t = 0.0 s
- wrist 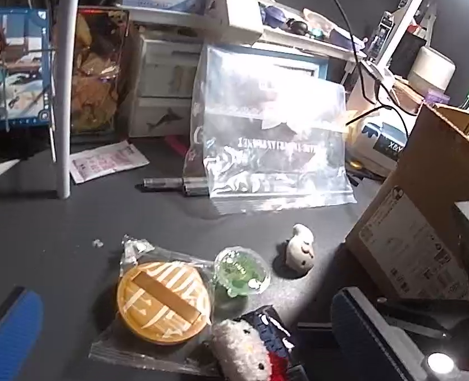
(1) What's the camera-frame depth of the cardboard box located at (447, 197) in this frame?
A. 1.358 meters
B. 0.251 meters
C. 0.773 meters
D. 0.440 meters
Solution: B. 0.251 meters
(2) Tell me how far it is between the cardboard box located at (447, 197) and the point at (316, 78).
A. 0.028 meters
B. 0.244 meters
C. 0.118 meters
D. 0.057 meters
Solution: B. 0.244 meters
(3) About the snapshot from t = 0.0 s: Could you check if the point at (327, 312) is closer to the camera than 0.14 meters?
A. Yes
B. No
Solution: B. No
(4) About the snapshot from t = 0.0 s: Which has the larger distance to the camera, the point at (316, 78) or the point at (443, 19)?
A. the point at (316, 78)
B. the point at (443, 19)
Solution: B. the point at (443, 19)
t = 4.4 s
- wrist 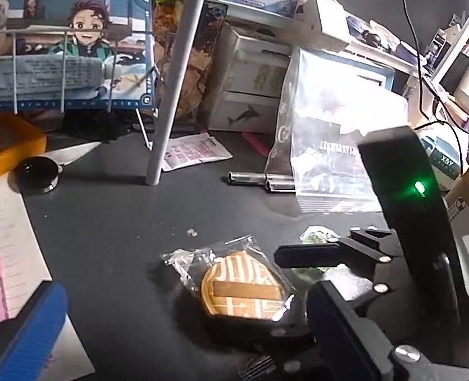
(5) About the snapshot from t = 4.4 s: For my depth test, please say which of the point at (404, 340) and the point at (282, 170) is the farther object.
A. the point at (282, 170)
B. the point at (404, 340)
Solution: A. the point at (282, 170)
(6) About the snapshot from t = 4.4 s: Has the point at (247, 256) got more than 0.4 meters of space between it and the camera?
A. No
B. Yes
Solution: A. No
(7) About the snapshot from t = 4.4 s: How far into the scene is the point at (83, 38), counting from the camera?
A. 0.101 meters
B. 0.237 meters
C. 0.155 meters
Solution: B. 0.237 meters
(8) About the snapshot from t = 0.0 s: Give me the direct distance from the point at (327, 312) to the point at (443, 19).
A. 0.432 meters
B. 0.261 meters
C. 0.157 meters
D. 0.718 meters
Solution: D. 0.718 meters
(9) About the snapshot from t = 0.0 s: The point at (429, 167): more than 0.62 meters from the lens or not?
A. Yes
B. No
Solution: B. No
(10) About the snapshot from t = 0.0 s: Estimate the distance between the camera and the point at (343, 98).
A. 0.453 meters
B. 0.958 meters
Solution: A. 0.453 meters
